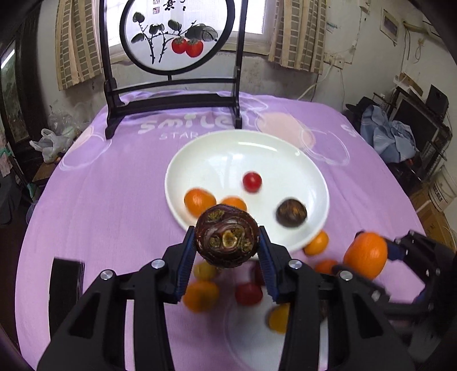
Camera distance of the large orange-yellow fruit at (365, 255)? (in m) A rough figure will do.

about 0.10 m

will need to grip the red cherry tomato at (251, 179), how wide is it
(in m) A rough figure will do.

about 0.03 m

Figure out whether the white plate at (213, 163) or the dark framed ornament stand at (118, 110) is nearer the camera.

the white plate

